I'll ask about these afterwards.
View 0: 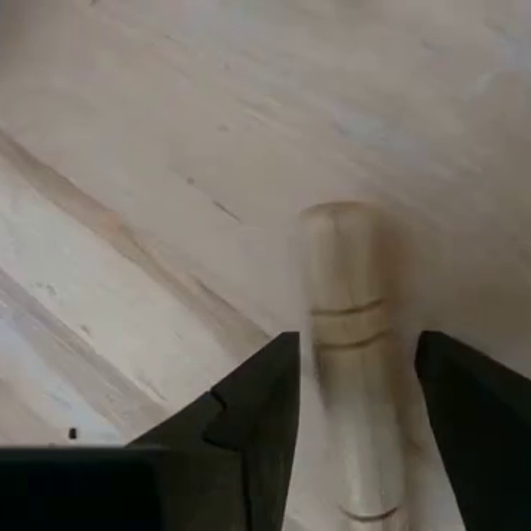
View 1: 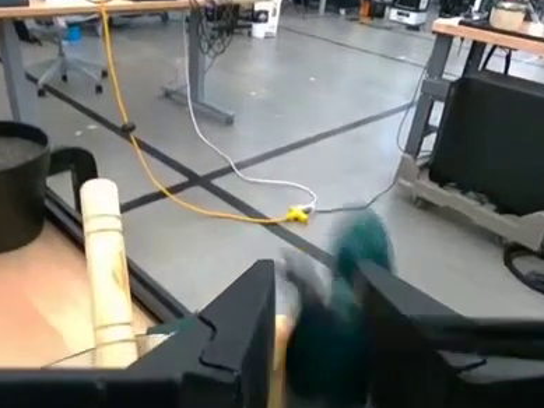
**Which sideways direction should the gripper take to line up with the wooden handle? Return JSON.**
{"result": "left"}

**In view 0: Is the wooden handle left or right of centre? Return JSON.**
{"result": "right"}

